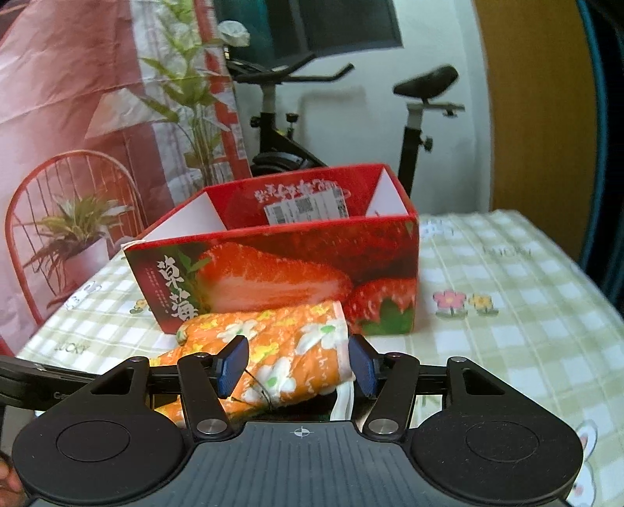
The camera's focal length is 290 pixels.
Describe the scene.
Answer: An open red box with strawberry pictures sits on a table covered with a green and white checked cloth. In front of it, a black gripper is at an orange floral fabric item. Behind the table are an exercise bike and a pink curtain-like sheet printed with plants and a chair.
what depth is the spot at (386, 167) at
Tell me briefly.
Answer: The depth is 15 inches.
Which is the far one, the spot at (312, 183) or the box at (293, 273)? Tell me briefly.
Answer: The spot at (312, 183) is the more distant one.
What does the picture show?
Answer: A gripper is at an orange floral fabric item in front of an open strawberry box on a table with a checked cloth.
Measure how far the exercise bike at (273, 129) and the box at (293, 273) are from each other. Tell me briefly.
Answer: Straight line: 41 inches.
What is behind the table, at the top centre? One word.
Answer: Bike
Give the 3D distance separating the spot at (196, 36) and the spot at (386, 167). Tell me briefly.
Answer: Roughly 36 inches in a straight line.
